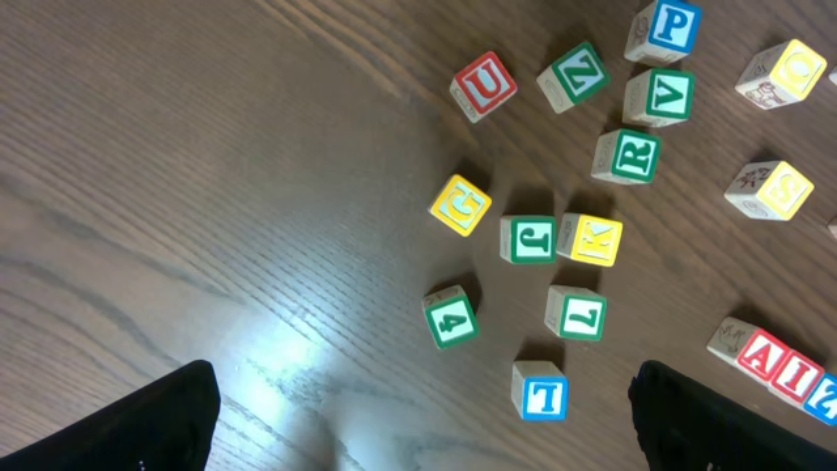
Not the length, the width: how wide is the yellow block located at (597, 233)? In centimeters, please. 2.9
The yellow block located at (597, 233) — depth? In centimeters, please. 27.5
